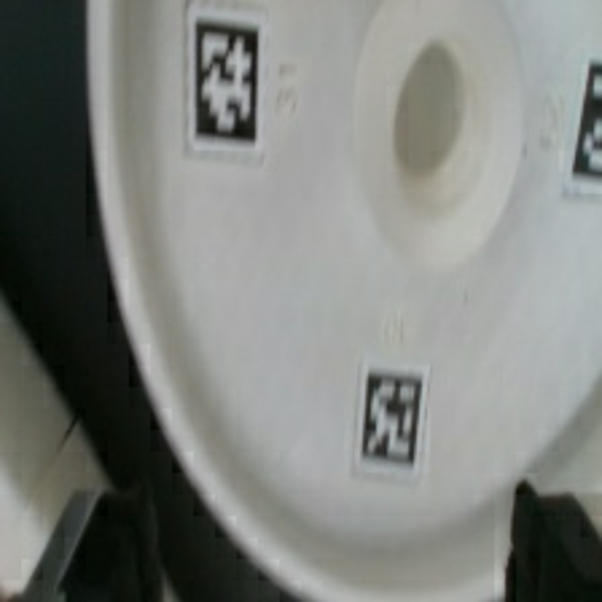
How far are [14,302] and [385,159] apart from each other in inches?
5.37

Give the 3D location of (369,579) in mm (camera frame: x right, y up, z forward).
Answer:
(25, -62, 165)

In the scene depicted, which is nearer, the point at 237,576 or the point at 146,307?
the point at 146,307

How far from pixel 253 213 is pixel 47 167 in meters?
0.072

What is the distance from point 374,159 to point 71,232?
0.107m

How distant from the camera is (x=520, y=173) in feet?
0.457

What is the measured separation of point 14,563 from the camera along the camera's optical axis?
143 mm

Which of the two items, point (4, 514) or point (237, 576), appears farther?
point (237, 576)

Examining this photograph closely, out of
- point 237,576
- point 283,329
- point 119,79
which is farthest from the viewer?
point 237,576

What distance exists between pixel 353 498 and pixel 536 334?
0.243ft

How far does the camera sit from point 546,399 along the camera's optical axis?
0.154 meters

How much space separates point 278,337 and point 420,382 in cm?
5.3

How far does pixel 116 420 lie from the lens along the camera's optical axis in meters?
0.165

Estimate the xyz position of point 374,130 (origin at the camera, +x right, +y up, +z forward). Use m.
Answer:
(0.022, 0.030, 0.136)

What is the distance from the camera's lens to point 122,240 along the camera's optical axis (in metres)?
0.136

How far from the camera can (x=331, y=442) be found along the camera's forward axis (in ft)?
0.527

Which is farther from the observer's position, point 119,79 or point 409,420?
point 409,420

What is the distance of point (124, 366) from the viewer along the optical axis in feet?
0.526

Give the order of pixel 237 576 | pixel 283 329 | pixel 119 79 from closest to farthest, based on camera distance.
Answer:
pixel 119 79
pixel 283 329
pixel 237 576

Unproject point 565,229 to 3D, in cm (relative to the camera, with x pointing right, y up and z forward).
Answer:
(8.7, 1.2, 14.2)

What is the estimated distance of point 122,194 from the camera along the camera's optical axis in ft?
0.443

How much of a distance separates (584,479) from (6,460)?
20.3 centimetres

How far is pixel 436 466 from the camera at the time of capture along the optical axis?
0.160 m
